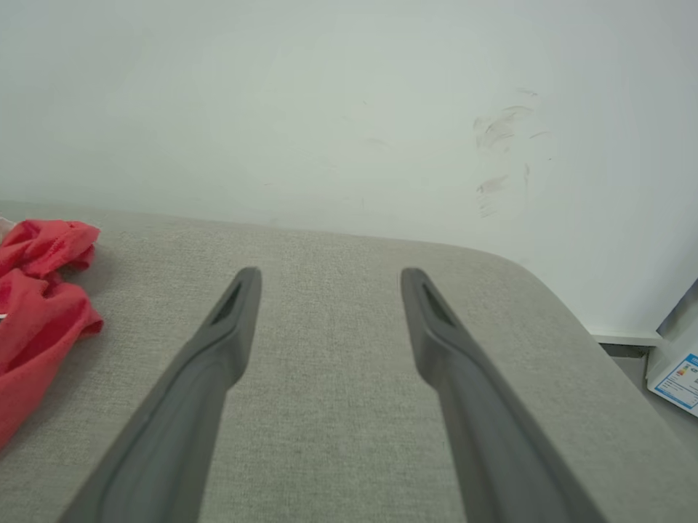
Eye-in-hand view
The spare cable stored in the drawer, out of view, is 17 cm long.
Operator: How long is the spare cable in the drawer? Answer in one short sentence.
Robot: The spare cable is 17 cm long.
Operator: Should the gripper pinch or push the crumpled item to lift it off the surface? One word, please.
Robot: Pinch
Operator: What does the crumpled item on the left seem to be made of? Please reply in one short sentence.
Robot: It seems to be made of soft fabric.
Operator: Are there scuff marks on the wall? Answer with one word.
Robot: Yes
Operator: Estimate how far the small blue label located at 691,380 lies from the pale wall located at 299,109 in the physical scene. (in inches)
Robot: About 35.4 inches.
